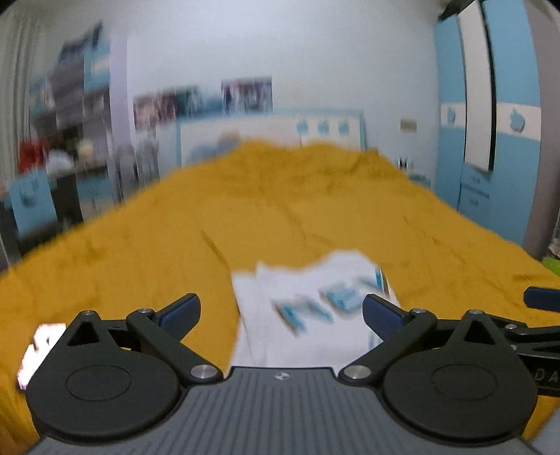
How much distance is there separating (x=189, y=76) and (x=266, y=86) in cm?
69.2

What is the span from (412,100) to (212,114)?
70.54 inches

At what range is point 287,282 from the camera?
482mm

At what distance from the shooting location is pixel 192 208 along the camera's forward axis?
1.042m

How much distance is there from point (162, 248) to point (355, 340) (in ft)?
1.901

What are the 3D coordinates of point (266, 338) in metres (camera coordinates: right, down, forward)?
(-0.017, 0.139, 0.323)

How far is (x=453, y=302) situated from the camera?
1.205ft

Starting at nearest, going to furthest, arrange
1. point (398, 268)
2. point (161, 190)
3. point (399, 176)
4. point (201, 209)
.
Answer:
1. point (398, 268)
2. point (201, 209)
3. point (161, 190)
4. point (399, 176)

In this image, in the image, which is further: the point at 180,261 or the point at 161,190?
the point at 161,190

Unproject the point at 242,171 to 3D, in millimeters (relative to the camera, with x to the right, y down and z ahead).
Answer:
(-230, -381, 1565)

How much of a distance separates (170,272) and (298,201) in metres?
0.619

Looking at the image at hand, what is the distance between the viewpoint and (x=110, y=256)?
625 millimetres

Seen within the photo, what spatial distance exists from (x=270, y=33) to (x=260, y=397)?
2422 mm

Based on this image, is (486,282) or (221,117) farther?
(221,117)

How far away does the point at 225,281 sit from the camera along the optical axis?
51.7 cm

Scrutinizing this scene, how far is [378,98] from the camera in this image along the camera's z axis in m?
1.934

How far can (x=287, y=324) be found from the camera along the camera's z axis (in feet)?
1.127

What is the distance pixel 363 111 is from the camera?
1986mm

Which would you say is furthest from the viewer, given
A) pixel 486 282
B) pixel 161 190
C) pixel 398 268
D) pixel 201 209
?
pixel 161 190

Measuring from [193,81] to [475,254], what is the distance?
230.2 centimetres

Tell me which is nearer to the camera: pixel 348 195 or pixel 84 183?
pixel 348 195

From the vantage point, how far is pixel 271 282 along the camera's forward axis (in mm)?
482

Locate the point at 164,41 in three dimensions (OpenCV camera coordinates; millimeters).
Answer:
(-1046, -1748, 1713)
